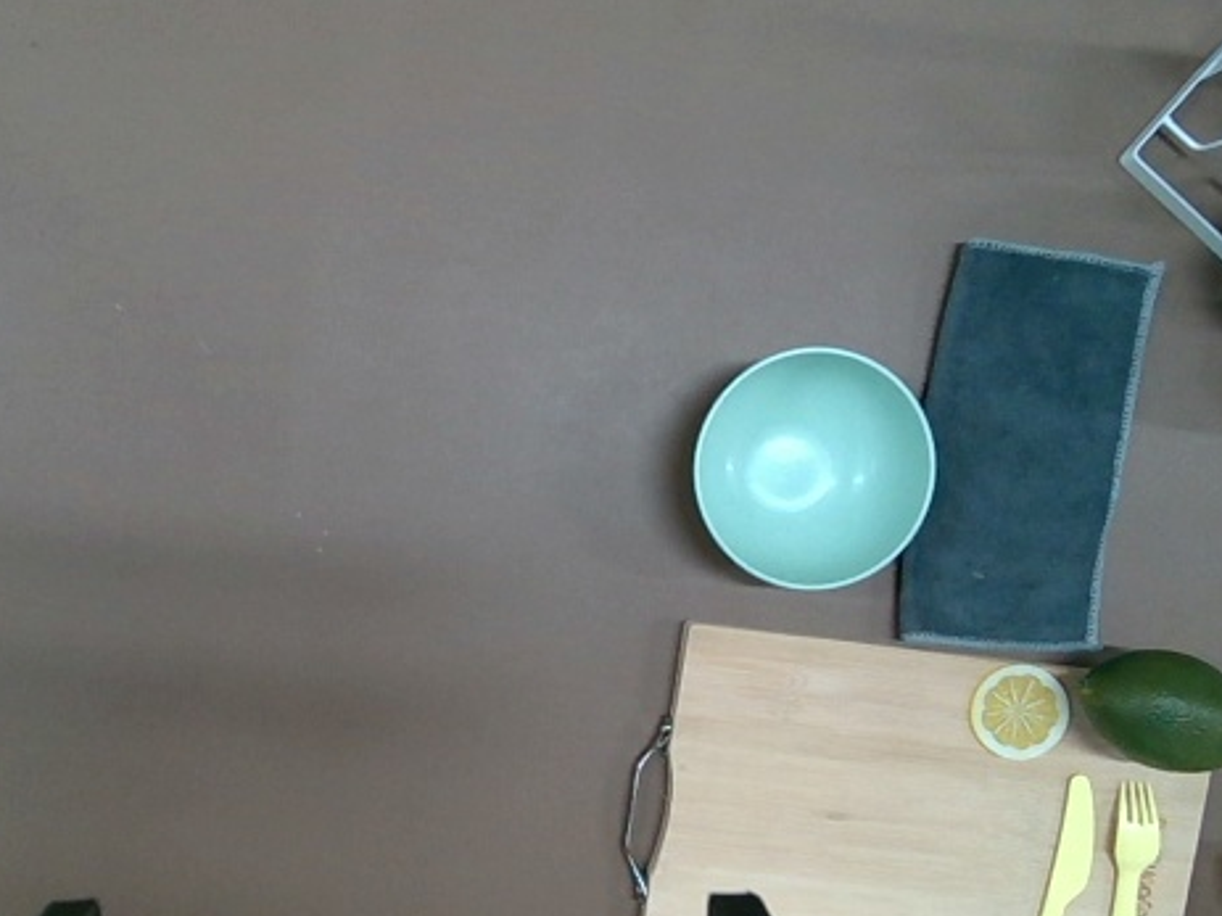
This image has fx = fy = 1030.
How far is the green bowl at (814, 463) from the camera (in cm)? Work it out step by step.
Actual size ≈ 13.3 cm
Opposite edges: (814, 349), (814, 587)
Size in the image = 587 - 349 = 238 px
Distance = focal length * actual size / size in the image = 1030 * 13.3 / 238 = 57.6 cm
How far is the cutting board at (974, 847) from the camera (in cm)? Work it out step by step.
Actual size ≈ 32.5 cm
Opposite edges: (667, 808), (1188, 874)
Size in the image = sqrt((1188 - 667)^2 + (874 - 808)^2) = 525 px
Distance = focal length * actual size / size in the image = 1030 * 32.5 / 525 = 63.8 cm
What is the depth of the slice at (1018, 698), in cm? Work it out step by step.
Actual size ≈ 5.8 cm
Opposite edges: (1018, 663), (1018, 758)
Size in the image = 758 - 663 = 95 px
Distance = focal length * actual size / size in the image = 1030 * 5.8 / 95 = 62.9 cm
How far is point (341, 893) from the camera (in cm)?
63.7
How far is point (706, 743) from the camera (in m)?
0.618
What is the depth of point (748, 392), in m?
0.579
